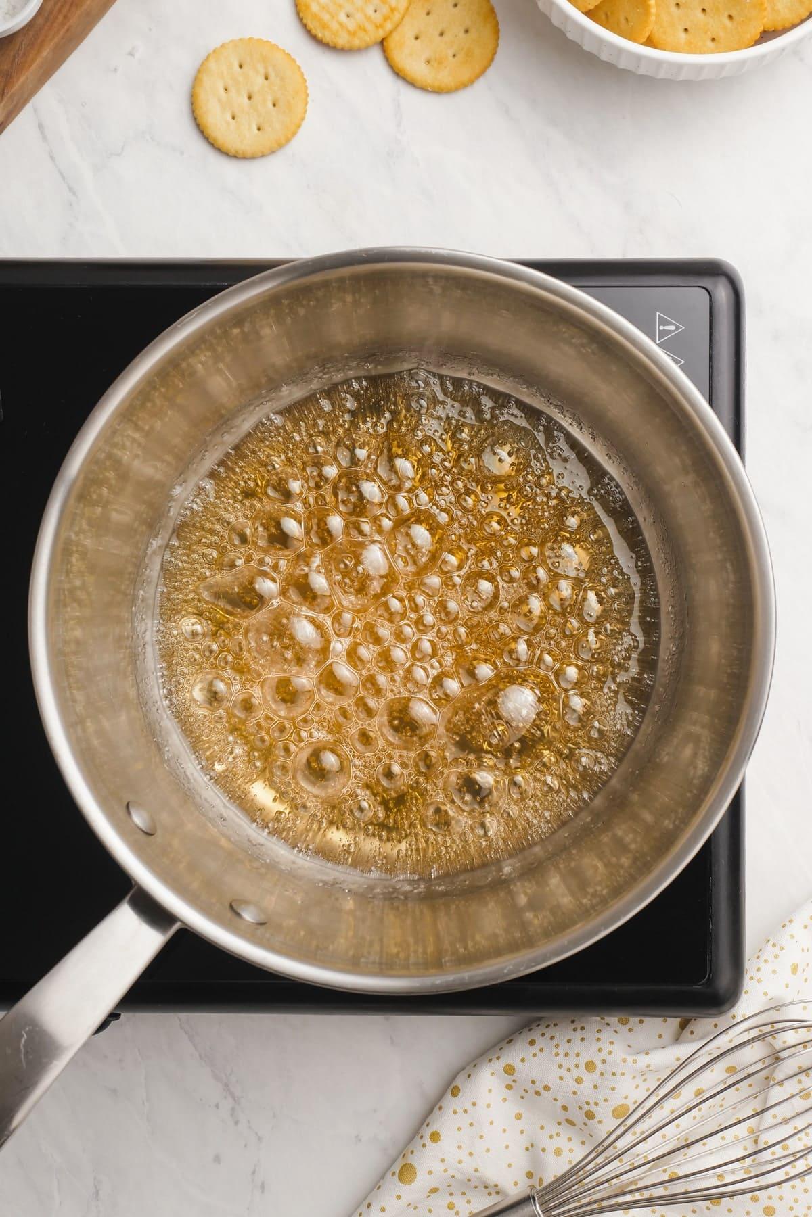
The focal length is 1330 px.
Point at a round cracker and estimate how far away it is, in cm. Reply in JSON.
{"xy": [248, 97], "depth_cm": 52.5}
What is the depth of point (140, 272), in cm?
48.4
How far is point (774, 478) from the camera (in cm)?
53.5
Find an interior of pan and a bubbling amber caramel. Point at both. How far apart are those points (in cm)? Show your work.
Interior of pan: pixel (281, 370), depth ≈ 45.0 cm
Bubbling amber caramel: pixel (409, 626), depth ≈ 46.4 cm
Offset across the image ≈ 9.7 cm
Depth offset = 46.4 - 45.0 = 1.4 cm
Straight-line distance = √(offset across the image² + depth offset²) = √(9.7² + 1.4²) = 9.8 cm
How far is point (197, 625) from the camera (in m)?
0.466
